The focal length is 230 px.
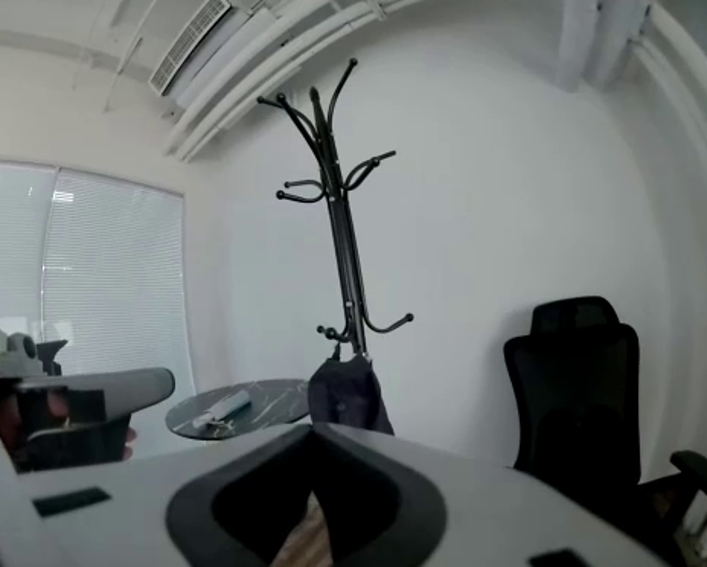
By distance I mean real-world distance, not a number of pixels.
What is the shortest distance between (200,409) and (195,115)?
6.874 feet

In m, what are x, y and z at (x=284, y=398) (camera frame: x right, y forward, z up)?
(-0.325, 0.994, -0.561)

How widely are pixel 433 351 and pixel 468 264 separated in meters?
0.411

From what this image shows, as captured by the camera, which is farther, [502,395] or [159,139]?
[159,139]

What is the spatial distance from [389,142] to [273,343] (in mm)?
1419

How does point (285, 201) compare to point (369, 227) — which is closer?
point (369, 227)

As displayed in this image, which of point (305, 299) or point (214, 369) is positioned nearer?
point (305, 299)

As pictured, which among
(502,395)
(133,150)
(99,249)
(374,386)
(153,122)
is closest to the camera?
(374,386)

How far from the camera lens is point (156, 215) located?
1478 mm

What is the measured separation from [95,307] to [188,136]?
1.726 metres

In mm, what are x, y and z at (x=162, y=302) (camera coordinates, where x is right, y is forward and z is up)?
(-1484, 1413, -117)

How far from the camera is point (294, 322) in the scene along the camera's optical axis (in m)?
1.391

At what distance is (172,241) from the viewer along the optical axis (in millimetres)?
1567

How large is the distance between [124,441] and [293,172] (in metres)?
1.681

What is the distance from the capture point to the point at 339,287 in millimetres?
1272

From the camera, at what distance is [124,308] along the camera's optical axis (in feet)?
3.804

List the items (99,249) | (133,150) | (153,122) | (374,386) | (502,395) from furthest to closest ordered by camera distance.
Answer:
(153,122) > (133,150) > (99,249) > (502,395) > (374,386)

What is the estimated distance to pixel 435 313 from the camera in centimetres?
103.3

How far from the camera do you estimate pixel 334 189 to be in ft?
1.720

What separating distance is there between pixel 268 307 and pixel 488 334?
50.92 inches

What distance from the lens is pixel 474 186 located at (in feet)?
3.269

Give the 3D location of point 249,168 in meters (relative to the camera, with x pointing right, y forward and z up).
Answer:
(-0.839, 1.730, 0.998)

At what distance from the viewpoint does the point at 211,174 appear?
6.451ft
